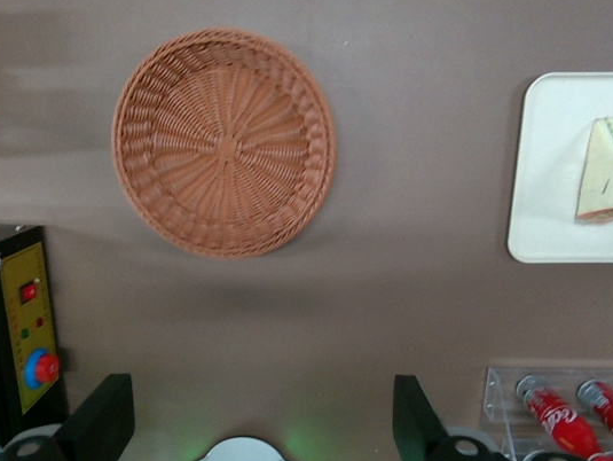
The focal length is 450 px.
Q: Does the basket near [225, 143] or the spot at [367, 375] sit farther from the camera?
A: spot at [367, 375]
